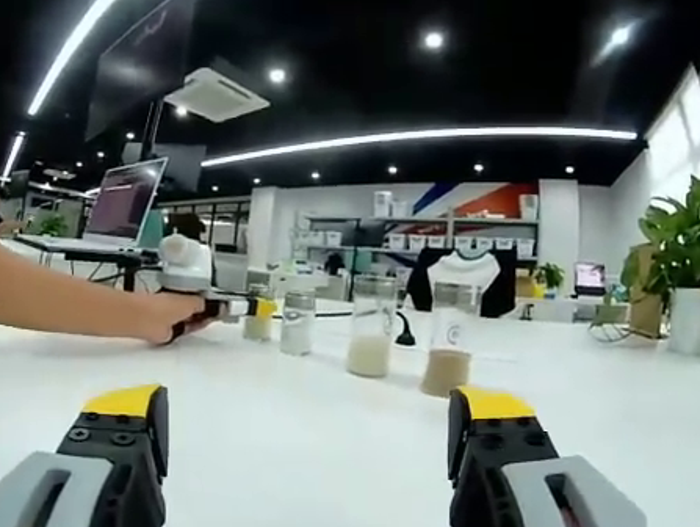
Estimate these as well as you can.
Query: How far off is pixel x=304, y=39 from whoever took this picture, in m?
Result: 2.53
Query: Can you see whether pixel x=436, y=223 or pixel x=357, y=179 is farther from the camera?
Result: pixel x=357, y=179
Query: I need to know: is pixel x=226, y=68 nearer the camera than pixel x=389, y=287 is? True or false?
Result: False.
